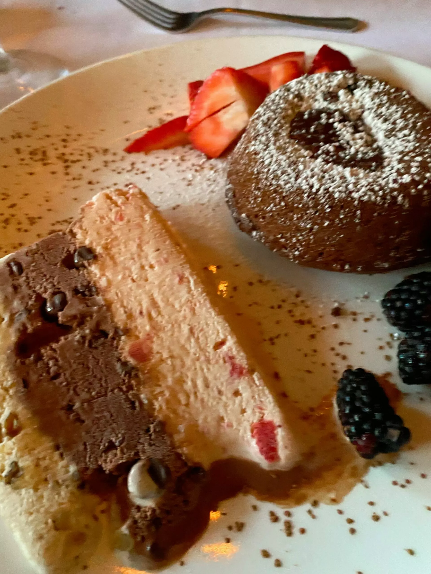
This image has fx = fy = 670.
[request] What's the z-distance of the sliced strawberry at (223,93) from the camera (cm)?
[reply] approximately 25.6 cm
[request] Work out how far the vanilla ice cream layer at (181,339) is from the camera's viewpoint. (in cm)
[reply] approximately 20.9 cm
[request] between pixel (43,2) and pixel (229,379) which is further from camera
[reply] pixel (43,2)
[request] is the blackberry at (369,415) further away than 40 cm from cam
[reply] no
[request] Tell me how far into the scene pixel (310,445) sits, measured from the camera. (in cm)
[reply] approximately 19.8 cm
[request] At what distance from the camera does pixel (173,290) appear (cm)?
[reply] approximately 21.6 cm
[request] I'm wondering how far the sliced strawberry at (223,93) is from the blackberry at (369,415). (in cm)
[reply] approximately 13.5 cm
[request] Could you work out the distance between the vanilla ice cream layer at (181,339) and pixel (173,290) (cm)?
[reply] approximately 1.7 cm
